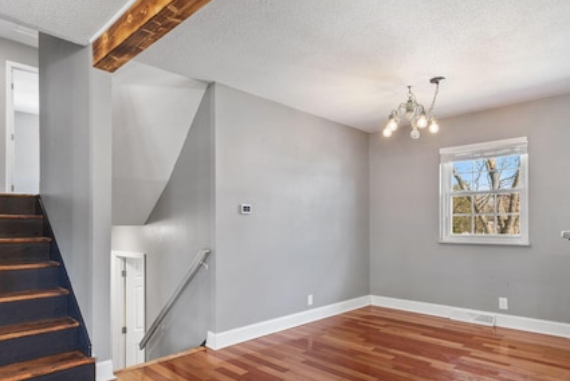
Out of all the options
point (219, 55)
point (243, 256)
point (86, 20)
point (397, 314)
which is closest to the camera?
point (86, 20)

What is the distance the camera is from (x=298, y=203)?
14.8 feet

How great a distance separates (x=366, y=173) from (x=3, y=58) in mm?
4886

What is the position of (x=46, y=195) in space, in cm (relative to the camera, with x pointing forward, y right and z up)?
(366, -235, -6)

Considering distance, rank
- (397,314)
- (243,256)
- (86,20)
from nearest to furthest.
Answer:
(86,20), (243,256), (397,314)

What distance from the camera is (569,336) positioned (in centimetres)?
376

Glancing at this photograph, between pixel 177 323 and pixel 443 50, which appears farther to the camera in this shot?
pixel 177 323

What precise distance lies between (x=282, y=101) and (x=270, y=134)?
41 cm

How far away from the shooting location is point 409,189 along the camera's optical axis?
5102 millimetres

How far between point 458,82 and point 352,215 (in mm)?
2194

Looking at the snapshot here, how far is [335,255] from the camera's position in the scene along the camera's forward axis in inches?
194

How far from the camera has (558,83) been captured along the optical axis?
3.76m

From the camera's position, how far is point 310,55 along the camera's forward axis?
316 centimetres

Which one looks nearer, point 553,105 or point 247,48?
point 247,48

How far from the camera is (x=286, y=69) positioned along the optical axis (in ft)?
11.3

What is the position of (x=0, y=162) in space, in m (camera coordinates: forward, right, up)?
(4.53, -3.44, 0.32)

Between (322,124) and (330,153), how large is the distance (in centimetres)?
40

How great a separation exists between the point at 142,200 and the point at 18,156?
3.57 meters

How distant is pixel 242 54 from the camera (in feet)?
10.3

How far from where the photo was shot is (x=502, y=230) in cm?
435

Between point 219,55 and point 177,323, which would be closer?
point 219,55

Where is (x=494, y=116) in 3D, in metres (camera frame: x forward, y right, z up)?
(4.49, 2.45, 0.85)

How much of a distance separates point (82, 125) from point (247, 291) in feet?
7.10
